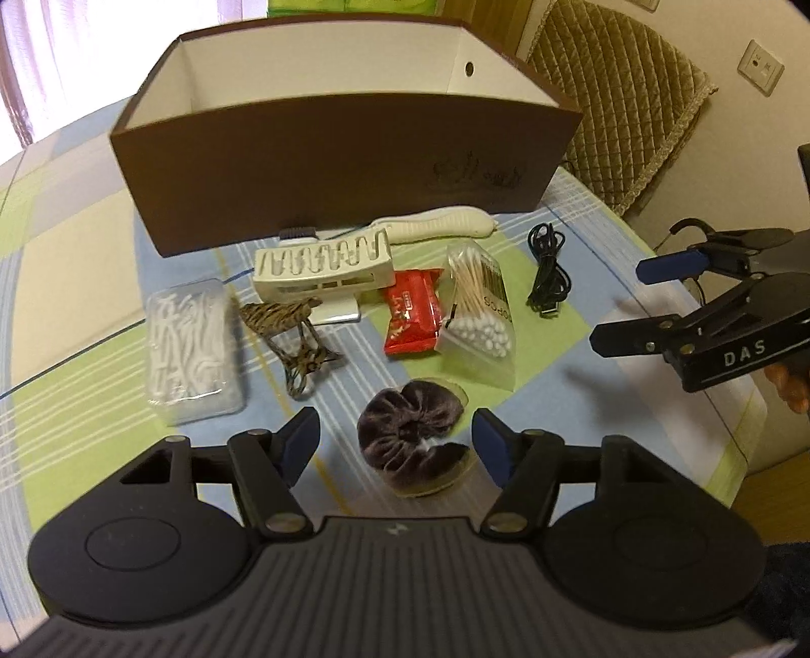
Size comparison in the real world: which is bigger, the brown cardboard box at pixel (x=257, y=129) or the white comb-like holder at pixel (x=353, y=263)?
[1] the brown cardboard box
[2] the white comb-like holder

1

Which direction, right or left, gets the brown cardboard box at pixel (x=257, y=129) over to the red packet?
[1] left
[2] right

2

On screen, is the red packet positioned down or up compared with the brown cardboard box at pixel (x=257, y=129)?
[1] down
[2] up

1

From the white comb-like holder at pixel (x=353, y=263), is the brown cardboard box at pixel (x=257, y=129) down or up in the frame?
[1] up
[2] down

1

